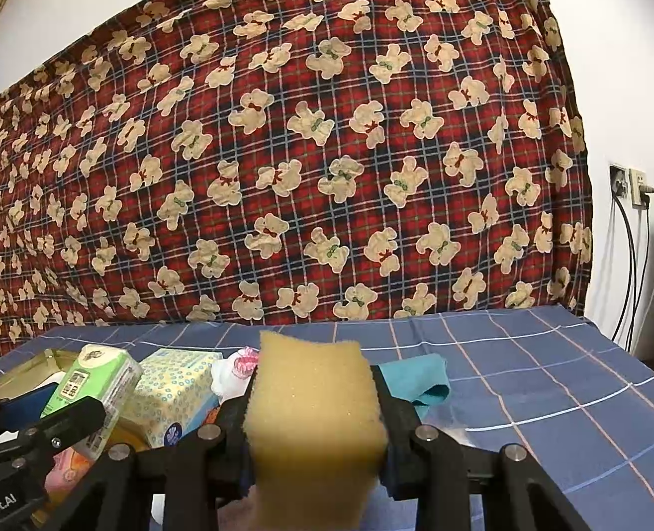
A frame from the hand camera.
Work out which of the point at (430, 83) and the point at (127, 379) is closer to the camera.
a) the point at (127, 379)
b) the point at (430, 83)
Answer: a) the point at (127, 379)
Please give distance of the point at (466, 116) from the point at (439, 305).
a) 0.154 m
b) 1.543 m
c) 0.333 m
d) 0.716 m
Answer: c) 0.333 m
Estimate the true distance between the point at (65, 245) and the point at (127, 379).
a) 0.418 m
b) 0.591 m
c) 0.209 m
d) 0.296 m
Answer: b) 0.591 m
